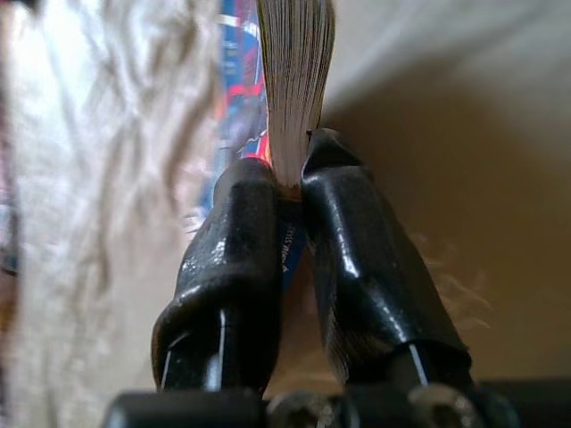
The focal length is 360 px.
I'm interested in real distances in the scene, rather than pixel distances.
Measured point to point, point (550, 373) and point (287, 185) are 10 centimeters apart.
In the real scene, point (60, 412) and point (194, 250) are separated by 56 centimeters, point to point.
Of the two, point (550, 373) and point (119, 353), the one nearest the camera is point (550, 373).
As far as I can tell, point (60, 412) is 47 centimeters from the camera.
Point (52, 363) lies at a distance from point (440, 45) of about 61 centimeters.
Between point (440, 45) and point (194, 250), the greater distance from the camera belongs to point (440, 45).
As far as I can tell, point (52, 363) is 51 centimeters from the camera.
Seen from the camera, point (287, 185) lies at a depth of 8 centimeters.
